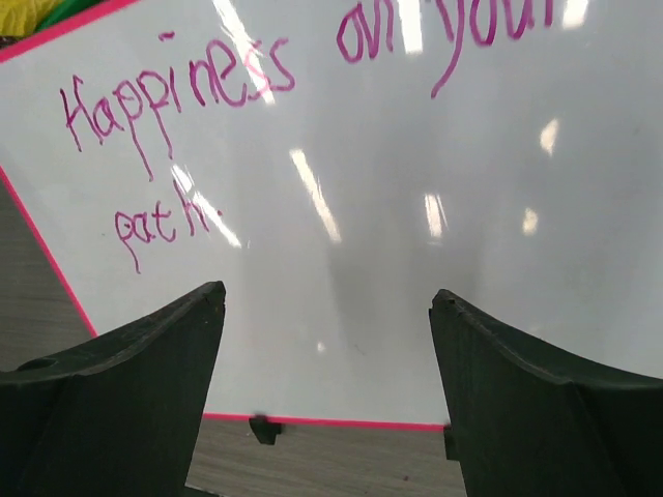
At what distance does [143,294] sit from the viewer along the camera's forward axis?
30.6cm

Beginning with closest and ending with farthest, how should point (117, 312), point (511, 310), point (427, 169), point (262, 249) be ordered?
1. point (427, 169)
2. point (511, 310)
3. point (262, 249)
4. point (117, 312)

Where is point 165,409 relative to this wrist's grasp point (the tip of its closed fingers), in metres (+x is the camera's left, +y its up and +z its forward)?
(0.039, -0.022, -0.050)

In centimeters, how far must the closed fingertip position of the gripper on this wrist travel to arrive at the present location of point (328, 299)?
11.0

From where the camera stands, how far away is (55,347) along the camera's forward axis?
0.468m

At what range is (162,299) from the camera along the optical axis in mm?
303

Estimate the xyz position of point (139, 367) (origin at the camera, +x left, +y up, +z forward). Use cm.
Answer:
(4.1, -2.5, 8.6)

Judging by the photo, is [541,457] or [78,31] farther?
[78,31]

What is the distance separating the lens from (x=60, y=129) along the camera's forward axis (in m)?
0.260

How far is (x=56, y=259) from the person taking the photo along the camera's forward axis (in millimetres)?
318

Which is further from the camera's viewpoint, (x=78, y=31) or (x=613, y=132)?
(x=78, y=31)

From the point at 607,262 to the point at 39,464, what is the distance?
0.746 feet

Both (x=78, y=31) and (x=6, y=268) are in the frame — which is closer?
(x=78, y=31)

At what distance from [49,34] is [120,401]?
248 mm

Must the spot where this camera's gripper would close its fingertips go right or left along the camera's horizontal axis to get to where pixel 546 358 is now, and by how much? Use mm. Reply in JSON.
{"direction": "right", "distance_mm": 46}

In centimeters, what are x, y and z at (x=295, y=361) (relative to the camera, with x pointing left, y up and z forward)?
(2.7, -8.2, 29.2)

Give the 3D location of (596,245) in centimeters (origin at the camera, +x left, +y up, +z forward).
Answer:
(-12.8, 0.1, 19.6)

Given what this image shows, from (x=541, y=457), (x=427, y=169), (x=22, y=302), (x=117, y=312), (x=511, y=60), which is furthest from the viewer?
(x=22, y=302)

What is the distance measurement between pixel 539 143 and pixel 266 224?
152 mm

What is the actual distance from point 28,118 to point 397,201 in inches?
9.65

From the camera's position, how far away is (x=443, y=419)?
0.903 ft

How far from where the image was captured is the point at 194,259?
10.85 inches

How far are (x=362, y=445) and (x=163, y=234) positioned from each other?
8.77 inches

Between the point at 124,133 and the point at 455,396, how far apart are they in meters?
0.236

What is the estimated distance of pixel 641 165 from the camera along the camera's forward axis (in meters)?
0.175

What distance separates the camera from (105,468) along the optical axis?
0.246 feet

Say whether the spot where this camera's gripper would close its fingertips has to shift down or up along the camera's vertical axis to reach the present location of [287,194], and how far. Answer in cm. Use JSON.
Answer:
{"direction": "up", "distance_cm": 4.9}
